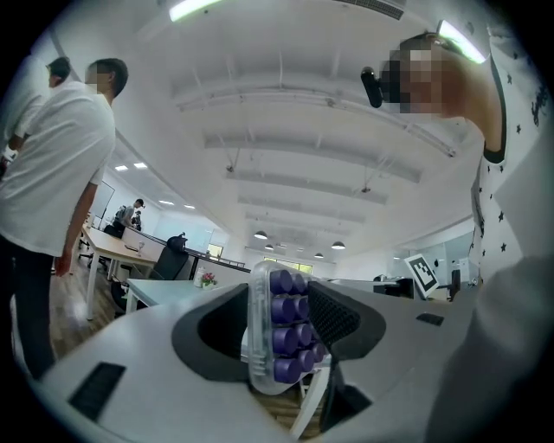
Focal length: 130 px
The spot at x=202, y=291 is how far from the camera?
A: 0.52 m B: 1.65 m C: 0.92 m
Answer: C: 0.92 m
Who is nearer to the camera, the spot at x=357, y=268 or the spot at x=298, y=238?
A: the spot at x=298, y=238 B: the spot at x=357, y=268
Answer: B: the spot at x=357, y=268
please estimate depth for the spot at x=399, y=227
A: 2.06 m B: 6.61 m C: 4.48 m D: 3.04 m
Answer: D: 3.04 m
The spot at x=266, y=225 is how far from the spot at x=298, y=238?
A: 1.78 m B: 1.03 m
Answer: A: 1.78 m
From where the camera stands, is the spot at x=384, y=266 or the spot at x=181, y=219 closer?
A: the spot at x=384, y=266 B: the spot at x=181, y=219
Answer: A: the spot at x=384, y=266
